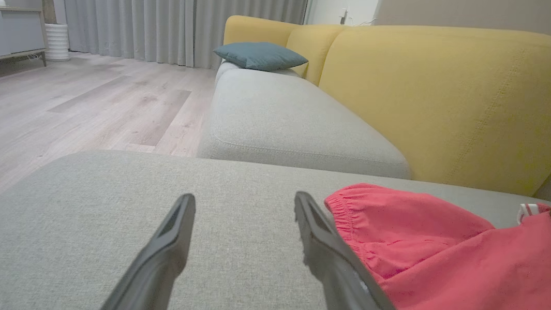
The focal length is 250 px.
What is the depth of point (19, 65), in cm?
228.8
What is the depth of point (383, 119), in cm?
85.9
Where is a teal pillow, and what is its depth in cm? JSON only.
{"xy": [267, 57], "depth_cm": 156.9}
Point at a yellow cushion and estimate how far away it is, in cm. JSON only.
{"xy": [462, 90], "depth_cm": 57.2}
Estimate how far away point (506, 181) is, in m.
0.595
